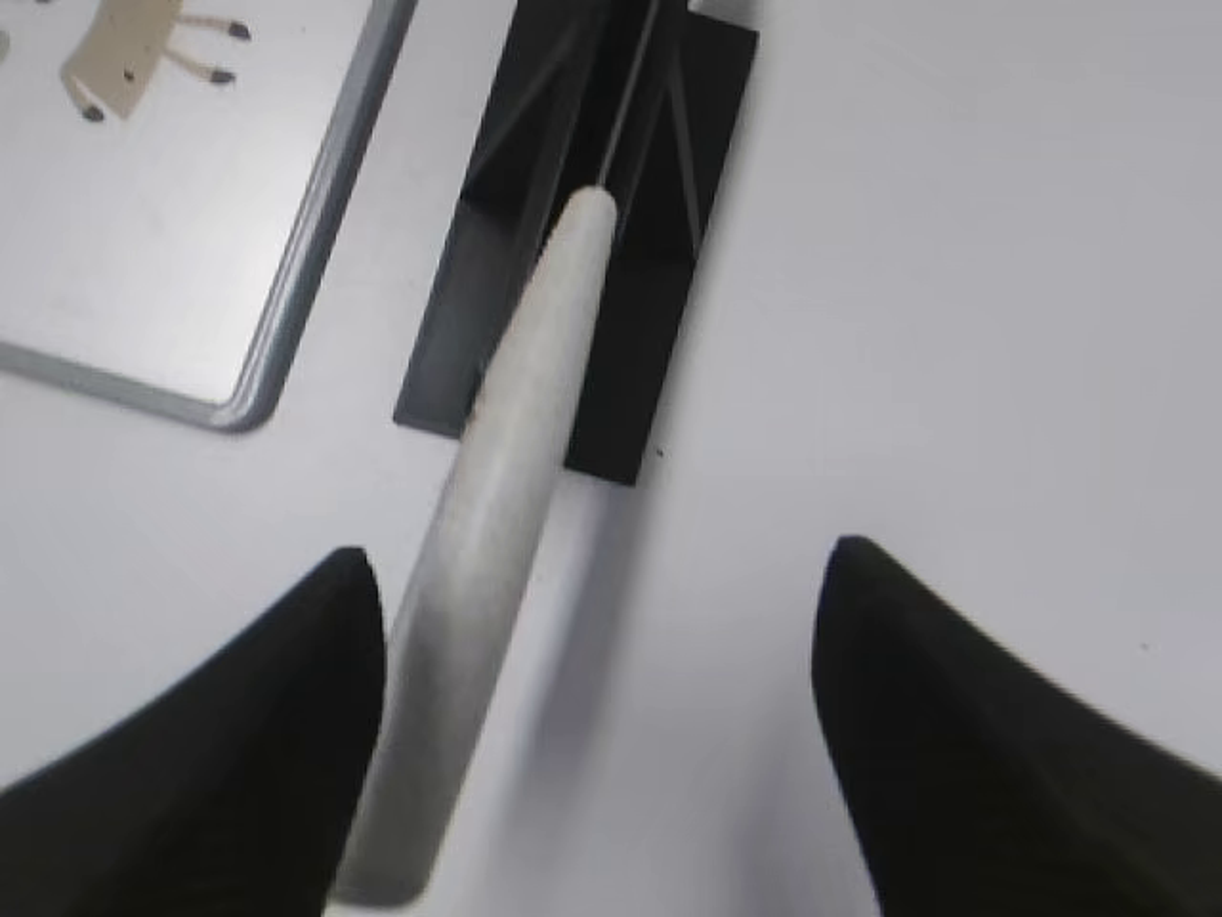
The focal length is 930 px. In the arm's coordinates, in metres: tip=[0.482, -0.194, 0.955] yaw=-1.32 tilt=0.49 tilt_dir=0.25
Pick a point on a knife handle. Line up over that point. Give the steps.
Knife handle: at (487, 575)
Spot straight below the gripper: (596, 540)
Gap right in the picture ≈ -0.018 m
Gap up in the picture ≈ 0.003 m
Picture right, in the arm's axes = (cos(yaw), sin(yaw)) = (cos(-1.32), sin(-1.32)) = (0.248, -0.969)
Picture up, in the arm's axes = (-sin(yaw), cos(yaw)) = (0.969, 0.248)
Move = gap right · picture right + gap up · picture up = -0.018 · (0.248, -0.969) + 0.003 · (0.969, 0.248) = (-0.002, 0.018) m
Goal = tip + move = (0.482, -0.194) + (-0.002, 0.018) = (0.480, -0.176) m
Length of the move = √((-0.002)² + 0.018²) = 0.018 m
Already lined up (within 0.02 m)? 0.018 < 0.02, so yes
